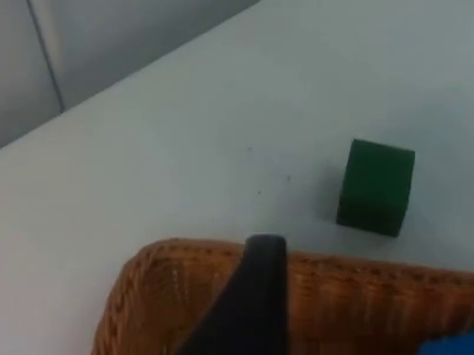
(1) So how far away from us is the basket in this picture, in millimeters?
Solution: 469mm
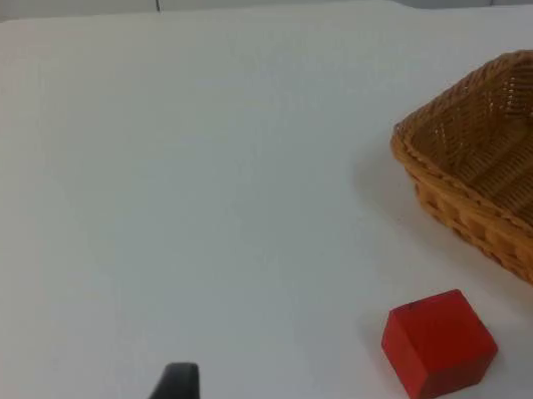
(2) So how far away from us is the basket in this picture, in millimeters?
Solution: 538mm
